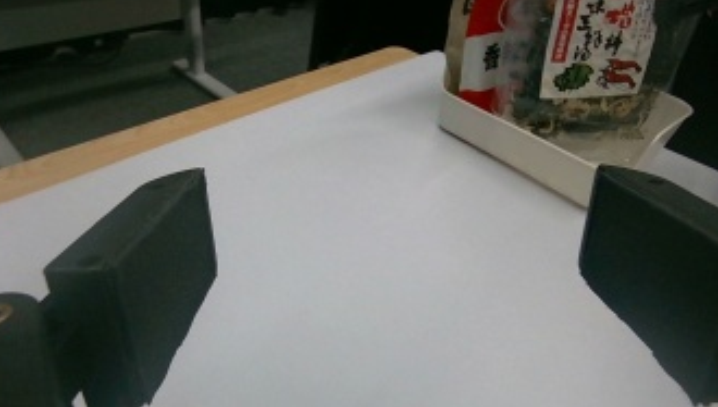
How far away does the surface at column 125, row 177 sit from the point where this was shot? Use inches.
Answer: Maybe 16.5 inches.
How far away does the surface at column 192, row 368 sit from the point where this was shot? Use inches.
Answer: Maybe 11.2 inches.
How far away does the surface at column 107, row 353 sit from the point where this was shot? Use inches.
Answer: Maybe 2.7 inches.
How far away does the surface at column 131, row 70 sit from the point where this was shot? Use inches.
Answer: Maybe 78.9 inches.
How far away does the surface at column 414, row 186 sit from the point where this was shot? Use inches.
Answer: Maybe 18.5 inches.
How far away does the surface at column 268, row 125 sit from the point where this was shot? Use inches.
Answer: Maybe 20.7 inches.
